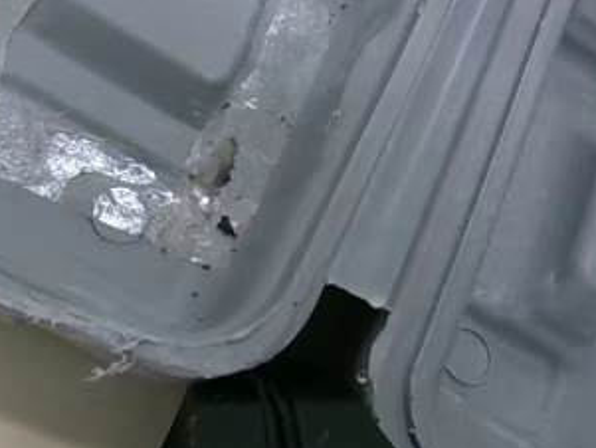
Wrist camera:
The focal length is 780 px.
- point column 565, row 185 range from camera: 12.0 cm
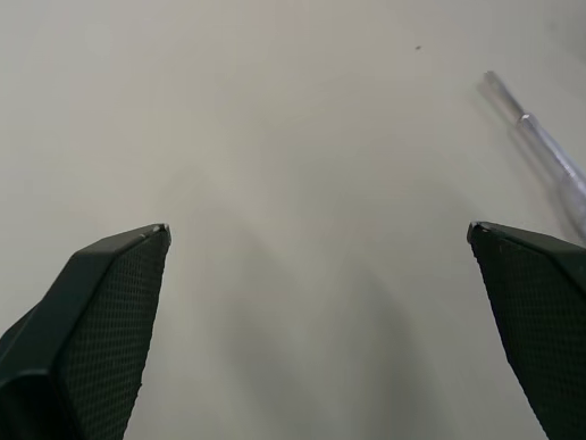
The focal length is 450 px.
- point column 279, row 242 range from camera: 13.8 cm
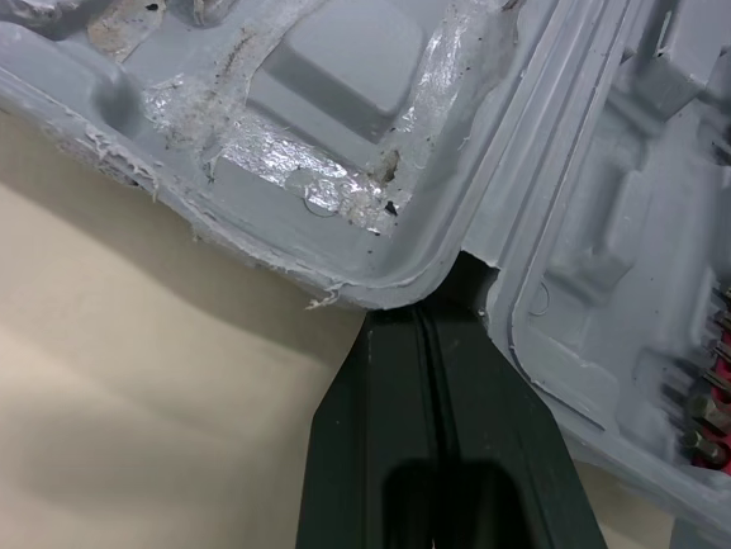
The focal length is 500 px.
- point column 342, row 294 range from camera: 7.9 cm
